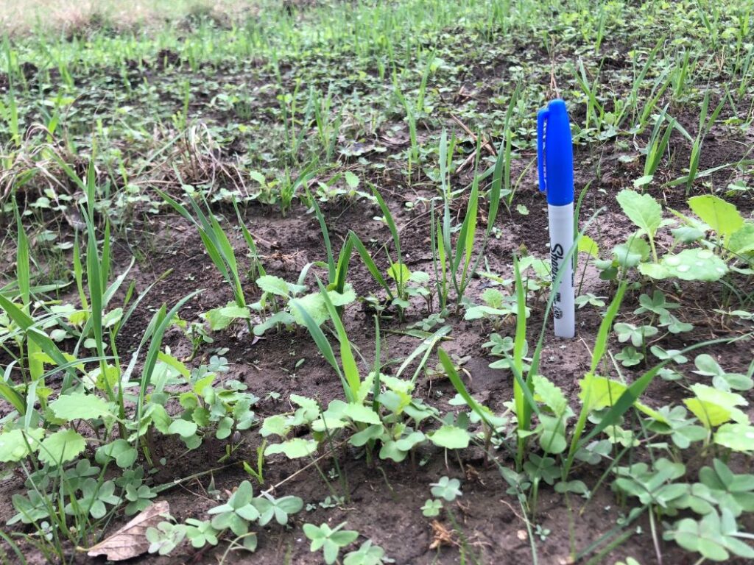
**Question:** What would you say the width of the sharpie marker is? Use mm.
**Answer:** approximately 12 mm

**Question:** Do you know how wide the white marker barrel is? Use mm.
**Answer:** approximately 11 mm

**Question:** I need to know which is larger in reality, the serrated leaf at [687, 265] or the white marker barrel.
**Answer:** the white marker barrel

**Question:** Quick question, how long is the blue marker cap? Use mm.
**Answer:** approximately 56 mm

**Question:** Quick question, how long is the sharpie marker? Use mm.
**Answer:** approximately 129 mm

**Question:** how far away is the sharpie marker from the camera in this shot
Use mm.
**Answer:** approximately 480 mm

